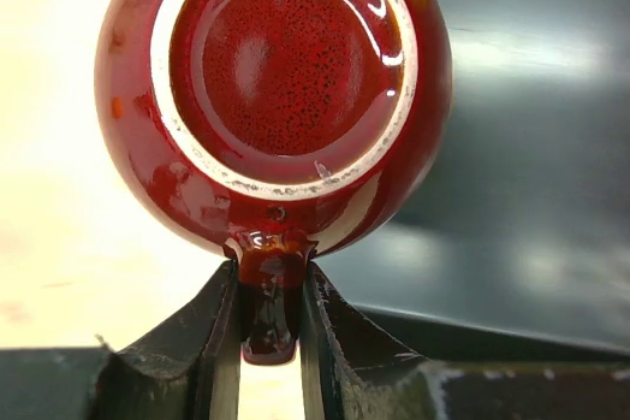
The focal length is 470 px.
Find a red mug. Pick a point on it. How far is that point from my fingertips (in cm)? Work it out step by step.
Where the fingertips would meet: at (272, 271), depth ≈ 14.9 cm
Red mug: at (273, 57), depth ≈ 9.8 cm
Forward = object depth - fingertip depth = 9.8 - 14.9 = -5.1 cm
Right of the fingertips ≈ 0.1 cm
Down from the fingertips ≈ -5.0 cm
Straight-line distance = √(forward² + right² + down²) = √((-5.1)² + 0.1² + (-5.0)²) = 7.1 cm
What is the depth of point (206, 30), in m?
0.097
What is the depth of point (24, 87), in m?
0.299
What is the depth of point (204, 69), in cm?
9.8
